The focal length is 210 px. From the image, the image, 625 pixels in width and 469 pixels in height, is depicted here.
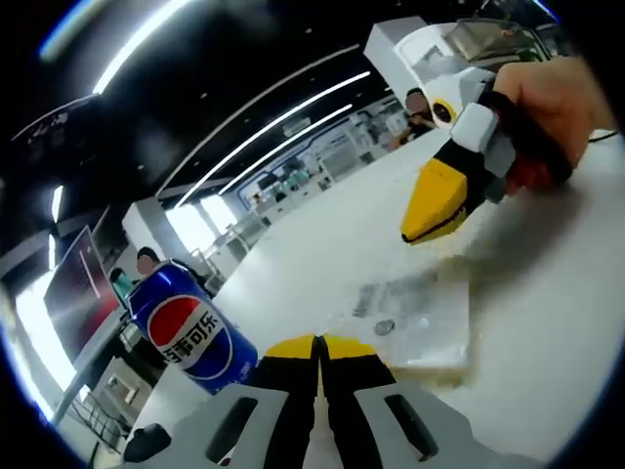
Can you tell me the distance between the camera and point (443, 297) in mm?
111

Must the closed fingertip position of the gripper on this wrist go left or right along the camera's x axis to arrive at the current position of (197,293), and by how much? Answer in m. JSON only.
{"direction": "left", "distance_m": 0.085}

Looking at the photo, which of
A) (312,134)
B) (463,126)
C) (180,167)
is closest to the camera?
(463,126)

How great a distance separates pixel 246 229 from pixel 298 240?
8.394 ft

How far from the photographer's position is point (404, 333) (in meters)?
0.108

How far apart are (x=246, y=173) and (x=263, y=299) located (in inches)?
206.97

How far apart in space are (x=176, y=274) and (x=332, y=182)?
2.488 m

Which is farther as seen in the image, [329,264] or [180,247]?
[180,247]

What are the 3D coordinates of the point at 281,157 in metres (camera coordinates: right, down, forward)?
(-0.872, -1.984, 4.843)

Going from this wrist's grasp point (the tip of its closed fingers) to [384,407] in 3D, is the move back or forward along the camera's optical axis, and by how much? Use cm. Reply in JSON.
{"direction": "back", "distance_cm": 8.1}

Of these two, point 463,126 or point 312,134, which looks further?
point 312,134

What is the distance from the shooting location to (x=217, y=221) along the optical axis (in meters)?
4.760

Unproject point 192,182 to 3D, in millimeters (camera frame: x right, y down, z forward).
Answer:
(-2972, -1330, 4211)

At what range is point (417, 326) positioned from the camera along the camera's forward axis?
106 millimetres

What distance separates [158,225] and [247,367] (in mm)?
4280

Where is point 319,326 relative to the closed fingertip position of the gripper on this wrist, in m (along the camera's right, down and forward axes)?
(0.005, 0.022, 0.034)

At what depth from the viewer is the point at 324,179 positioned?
2.684 metres

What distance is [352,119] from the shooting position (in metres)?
4.523

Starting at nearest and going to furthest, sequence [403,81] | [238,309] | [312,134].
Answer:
[238,309], [403,81], [312,134]

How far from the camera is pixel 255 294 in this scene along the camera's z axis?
304mm

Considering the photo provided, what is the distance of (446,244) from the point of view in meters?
0.149

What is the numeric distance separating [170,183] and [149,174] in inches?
35.99

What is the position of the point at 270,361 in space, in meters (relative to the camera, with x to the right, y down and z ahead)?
(-0.020, 0.052, 0.075)

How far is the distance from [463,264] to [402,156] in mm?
592

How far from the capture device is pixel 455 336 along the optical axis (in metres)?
0.084

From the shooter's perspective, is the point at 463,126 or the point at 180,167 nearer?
the point at 463,126

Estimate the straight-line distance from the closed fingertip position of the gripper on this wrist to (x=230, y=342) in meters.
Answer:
0.067
